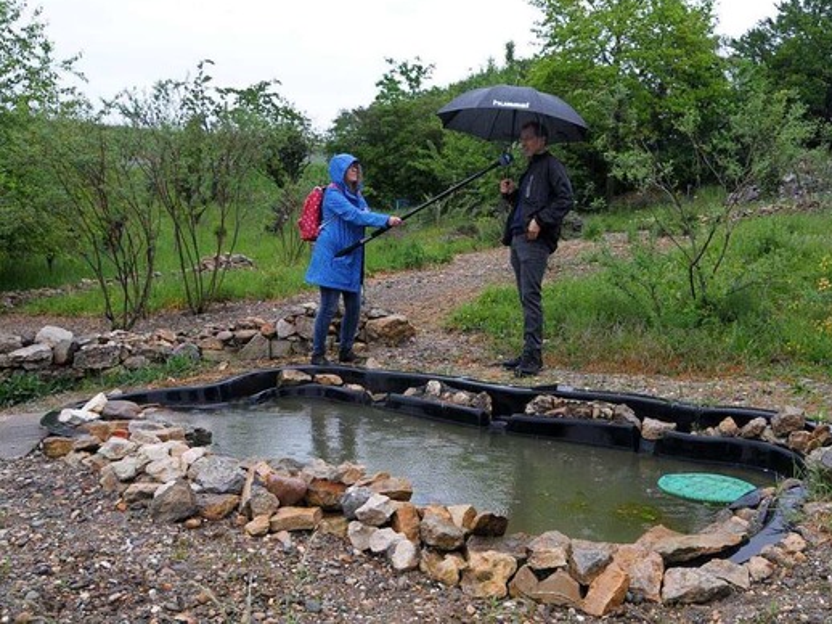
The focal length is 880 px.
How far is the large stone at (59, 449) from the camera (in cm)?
479.7
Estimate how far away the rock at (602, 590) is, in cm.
322.9
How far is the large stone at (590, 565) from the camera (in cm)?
338.1
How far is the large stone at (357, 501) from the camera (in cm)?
390.6
